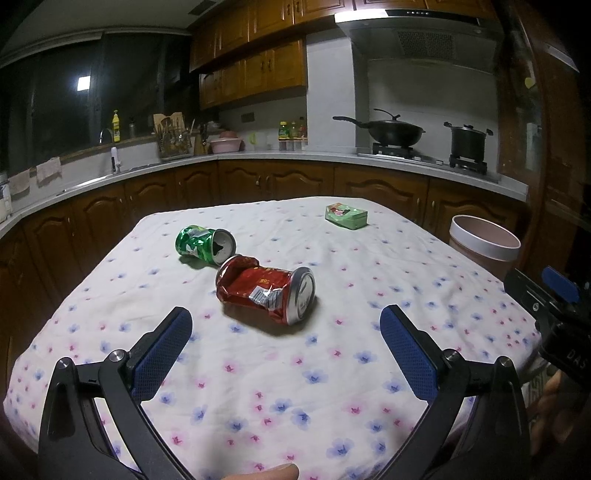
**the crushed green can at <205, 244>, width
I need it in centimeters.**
4.9 centimeters or so.

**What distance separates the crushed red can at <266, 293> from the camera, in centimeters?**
Depth: 20.5 centimeters.

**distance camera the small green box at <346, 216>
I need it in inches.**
Around 18.1 inches.

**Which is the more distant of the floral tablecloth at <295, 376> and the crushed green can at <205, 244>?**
The crushed green can, by depth.

